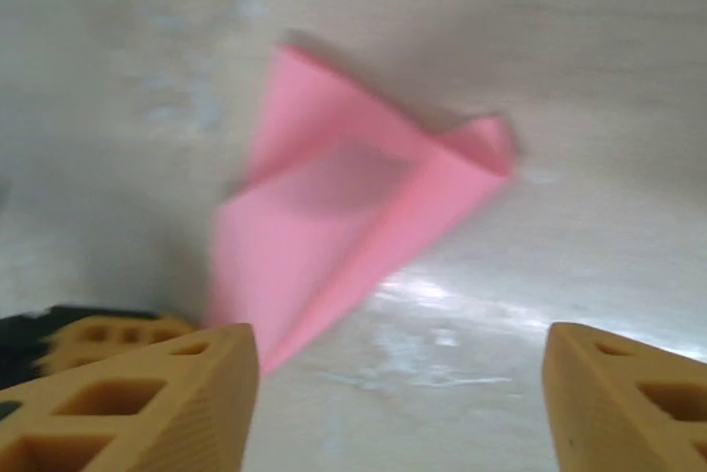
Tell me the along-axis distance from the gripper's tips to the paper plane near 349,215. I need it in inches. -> 2.6 in
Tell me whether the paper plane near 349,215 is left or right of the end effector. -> left
